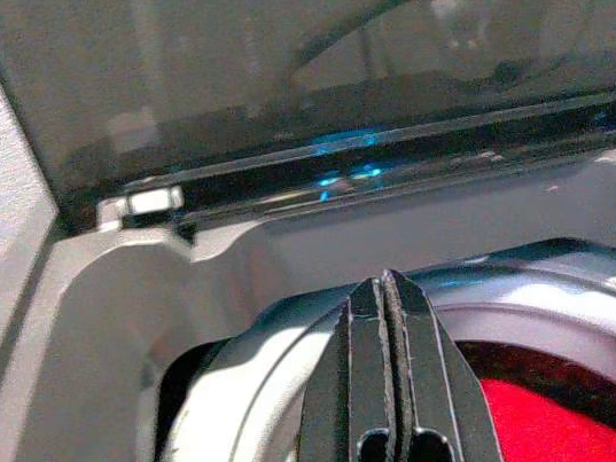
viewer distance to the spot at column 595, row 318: 15 in
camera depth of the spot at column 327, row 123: 11 in
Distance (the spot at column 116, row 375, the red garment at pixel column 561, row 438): 13 in
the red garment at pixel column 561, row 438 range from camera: 14 in
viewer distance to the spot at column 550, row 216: 12 in
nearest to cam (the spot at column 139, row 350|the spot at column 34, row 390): the spot at column 34, row 390
